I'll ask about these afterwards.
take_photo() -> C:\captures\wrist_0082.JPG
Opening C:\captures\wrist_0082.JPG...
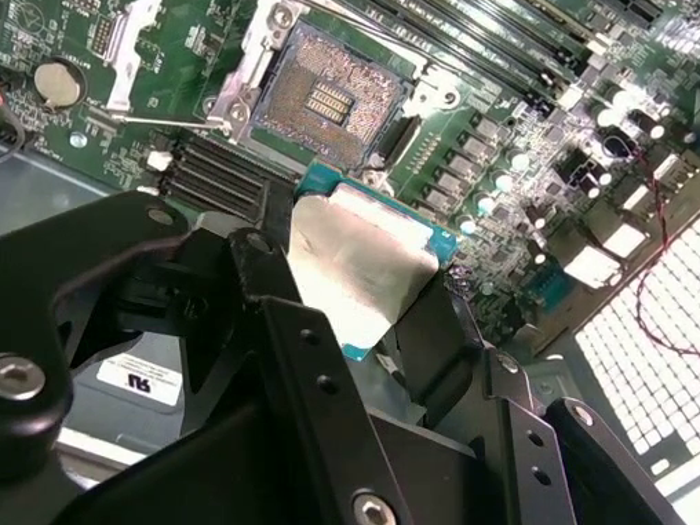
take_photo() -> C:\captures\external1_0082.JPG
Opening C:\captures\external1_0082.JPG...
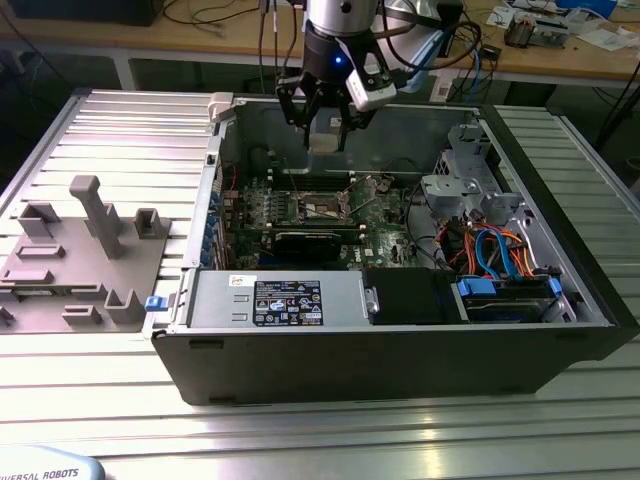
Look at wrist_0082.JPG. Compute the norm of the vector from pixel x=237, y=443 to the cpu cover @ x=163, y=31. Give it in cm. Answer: Approximately 21.7 cm
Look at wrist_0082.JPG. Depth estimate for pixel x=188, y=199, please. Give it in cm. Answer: Approximately 27.7 cm
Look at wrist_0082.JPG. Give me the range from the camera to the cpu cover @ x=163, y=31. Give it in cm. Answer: Approximately 23.5 cm
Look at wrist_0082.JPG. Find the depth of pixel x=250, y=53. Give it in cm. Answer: Approximately 23.2 cm
